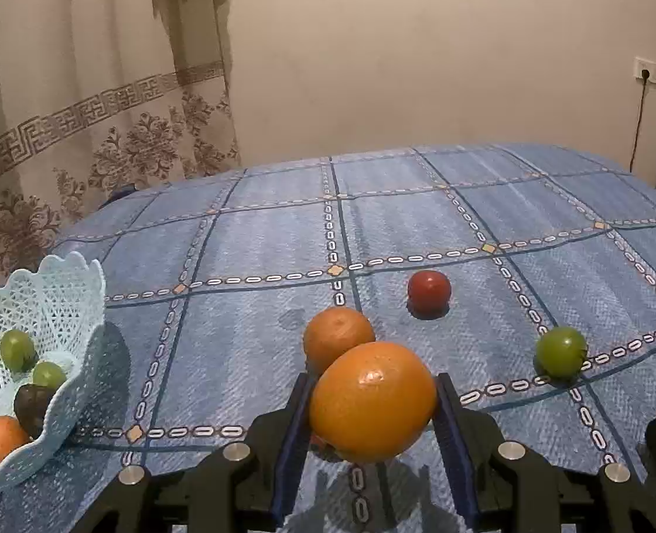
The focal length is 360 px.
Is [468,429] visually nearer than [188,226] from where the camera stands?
Yes

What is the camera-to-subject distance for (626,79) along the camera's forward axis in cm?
86.8

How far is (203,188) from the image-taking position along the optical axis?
0.466 m

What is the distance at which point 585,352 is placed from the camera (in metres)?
0.156

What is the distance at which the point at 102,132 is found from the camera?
0.514m

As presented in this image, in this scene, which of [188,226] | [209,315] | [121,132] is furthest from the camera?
[121,132]

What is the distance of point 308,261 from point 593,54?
1.323 metres

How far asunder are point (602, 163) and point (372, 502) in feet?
1.739

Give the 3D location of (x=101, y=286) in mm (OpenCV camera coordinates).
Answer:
(-157, 10, 213)

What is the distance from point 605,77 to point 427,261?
1.298m

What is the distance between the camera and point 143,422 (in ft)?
0.587

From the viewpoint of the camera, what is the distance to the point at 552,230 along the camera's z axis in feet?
0.931

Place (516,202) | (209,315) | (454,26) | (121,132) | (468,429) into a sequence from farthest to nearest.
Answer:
(454,26), (121,132), (516,202), (209,315), (468,429)

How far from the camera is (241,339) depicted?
0.229m

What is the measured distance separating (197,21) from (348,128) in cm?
59.7

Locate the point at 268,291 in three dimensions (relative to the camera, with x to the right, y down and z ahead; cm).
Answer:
(-4.4, 1.8, 26.6)

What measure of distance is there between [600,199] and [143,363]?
0.460 meters

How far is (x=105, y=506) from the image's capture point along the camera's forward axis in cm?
5.2

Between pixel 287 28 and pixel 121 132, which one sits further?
pixel 287 28

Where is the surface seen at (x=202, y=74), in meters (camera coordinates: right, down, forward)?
(-0.387, -0.573, 0.925)

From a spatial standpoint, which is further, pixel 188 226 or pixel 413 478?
pixel 188 226

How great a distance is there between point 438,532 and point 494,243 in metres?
0.232

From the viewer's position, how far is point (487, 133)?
106.6cm
